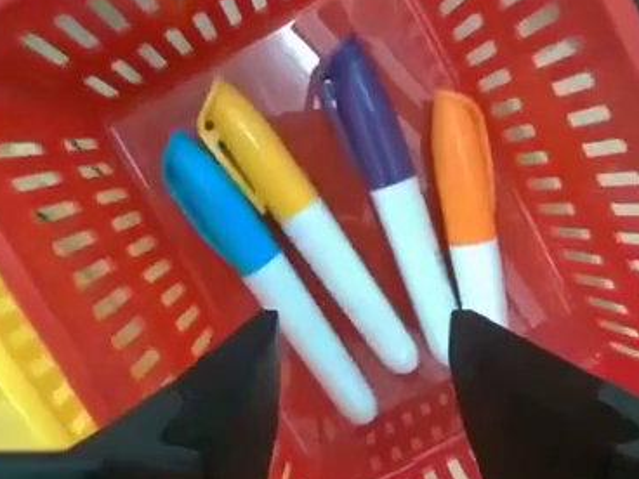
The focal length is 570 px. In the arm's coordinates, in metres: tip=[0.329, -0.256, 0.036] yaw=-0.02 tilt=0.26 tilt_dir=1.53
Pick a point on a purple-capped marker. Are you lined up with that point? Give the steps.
Purple-capped marker: pixel (381, 202)
Spot straight below the gripper: (351, 292)
Offset right in the picture ≈ 0.007 m
Offset up in the picture ≈ 0.023 m
Picture right, in the arm's axes = (cos(yaw), sin(yaw)) = (cos(-0.02), sin(-0.02)) = (1.000, -0.020)
Picture up, in the arm's axes = (-sin(yaw), cos(yaw)) = (0.020, 1.000)
Move = offset right * picture right + offset up * picture up = 0.007 * (1.000, -0.020) + 0.023 * (0.020, 1.000) = (0.007, 0.023) m
Target = tip + move = (0.329, -0.256) + (0.007, 0.023) = (0.336, -0.233) m
Distance to move = sqrt(0.007^2 + 0.023^2) = 0.024 m
Lined up (within 0.02 m)? 0.024 >= 0.02, so no
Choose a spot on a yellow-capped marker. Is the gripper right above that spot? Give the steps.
Yellow-capped marker: pixel (301, 221)
Spot straight below the gripper: (351, 292)
Offset right in the picture ≈ -0.013 m
Offset up in the picture ≈ 0.019 m
Picture right, in the arm's axes = (cos(yaw), sin(yaw)) = (cos(-0.02), sin(-0.02)) = (1.000, -0.020)
Picture up, in the arm's axes = (-sin(yaw), cos(yaw)) = (0.020, 1.000)
Move = offset right * picture right + offset up * picture up = -0.013 * (1.000, -0.020) + 0.019 * (0.020, 1.000) = (-0.013, 0.019) m
Target = tip + move = (0.329, -0.256) + (-0.013, 0.019) = (0.316, -0.237) m
Distance to move = sqrt((-0.013)^2 + 0.019^2) = 0.023 m
Lined up (within 0.02 m)? 0.023 >= 0.02, so no
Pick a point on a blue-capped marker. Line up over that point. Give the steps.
Blue-capped marker: pixel (257, 271)
Spot straight below the gripper: (351, 292)
Offset right in the picture ≈ -0.023 m
Offset up in the picture ≈ 0.007 m
Picture right, in the arm's axes = (cos(yaw), sin(yaw)) = (cos(-0.02), sin(-0.02)) = (1.000, -0.020)
Picture up, in the arm's axes = (-sin(yaw), cos(yaw)) = (0.020, 1.000)
Move = offset right * picture right + offset up * picture up = -0.023 * (1.000, -0.020) + 0.007 * (0.020, 1.000) = (-0.023, 0.007) m
Target = tip + move = (0.329, -0.256) + (-0.023, 0.007) = (0.306, -0.249) m
Distance to move = sqrt((-0.023)^2 + 0.007^2) = 0.024 m
Lined up before the move (within 0.02 m)? 0.024 >= 0.02, so no
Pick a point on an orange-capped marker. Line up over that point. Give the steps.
Orange-capped marker: pixel (464, 193)
Spot straight below the gripper: (351, 292)
Offset right in the picture ≈ 0.027 m
Offset up in the picture ≈ 0.026 m
Picture right, in the arm's axes = (cos(yaw), sin(yaw)) = (cos(-0.02), sin(-0.02)) = (1.000, -0.020)
Picture up, in the arm's axes = (-sin(yaw), cos(yaw)) = (0.020, 1.000)
Move = offset right * picture right + offset up * picture up = 0.027 * (1.000, -0.020) + 0.026 * (0.020, 1.000) = (0.028, 0.025) m
Target = tip + move = (0.329, -0.256) + (0.028, 0.025) = (0.357, -0.231) m
Distance to move = sqrt(0.028^2 + 0.025^2) = 0.038 m
Lined up before the move (within 0.02 m)? 0.038 >= 0.02, so no
